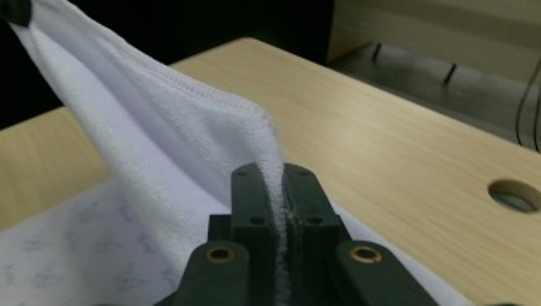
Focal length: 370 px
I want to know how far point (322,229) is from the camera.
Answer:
I'd say 8 centimetres.
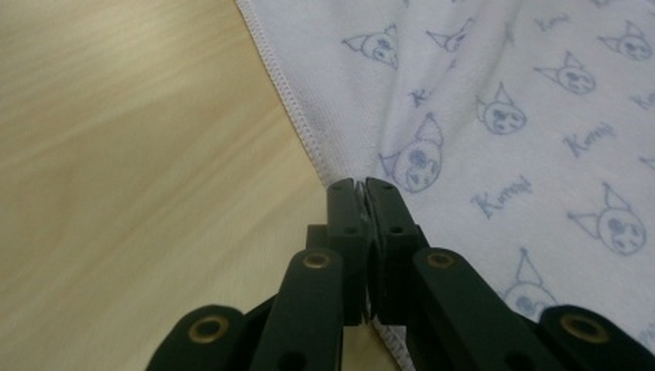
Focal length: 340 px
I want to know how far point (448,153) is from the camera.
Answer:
I'd say 13 centimetres.
